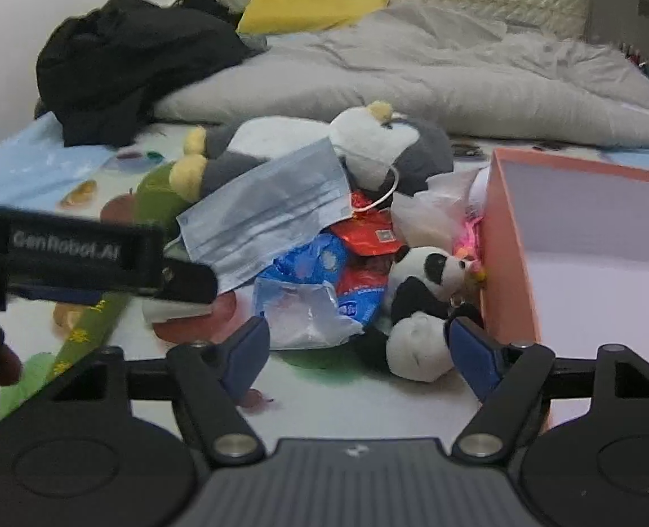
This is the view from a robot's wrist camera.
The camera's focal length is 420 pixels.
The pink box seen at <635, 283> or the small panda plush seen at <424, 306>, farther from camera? The pink box is farther.
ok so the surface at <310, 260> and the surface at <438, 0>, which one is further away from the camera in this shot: The farther one is the surface at <438, 0>.
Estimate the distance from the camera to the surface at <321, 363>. 33.0 cm from the camera.
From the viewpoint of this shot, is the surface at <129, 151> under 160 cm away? Yes.
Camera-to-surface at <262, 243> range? About 40.8 cm from the camera.
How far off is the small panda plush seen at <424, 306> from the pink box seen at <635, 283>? They're about 27.9 cm apart.
